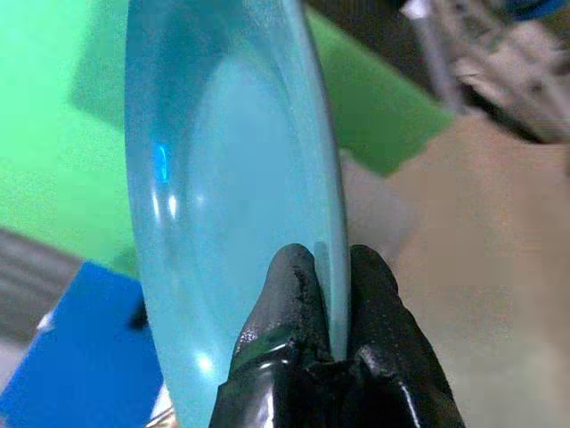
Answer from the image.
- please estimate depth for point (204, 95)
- Roughly 160 mm.
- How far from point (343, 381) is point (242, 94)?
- Looks like 102 mm.
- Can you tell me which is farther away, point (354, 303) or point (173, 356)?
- That would be point (173, 356).
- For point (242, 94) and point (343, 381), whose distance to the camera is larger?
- Point (242, 94) lies farther out.
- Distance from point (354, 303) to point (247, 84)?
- Looks like 88 mm.
